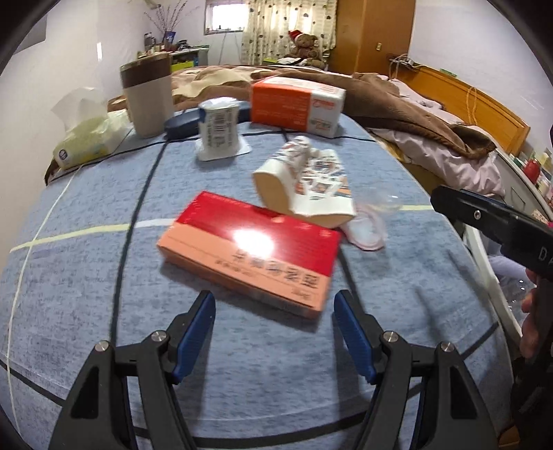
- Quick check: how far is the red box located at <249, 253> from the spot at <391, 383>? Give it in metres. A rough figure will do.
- approx. 0.10m
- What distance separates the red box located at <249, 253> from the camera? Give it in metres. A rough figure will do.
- approx. 0.13m
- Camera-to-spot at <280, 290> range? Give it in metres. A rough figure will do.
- approx. 0.11m
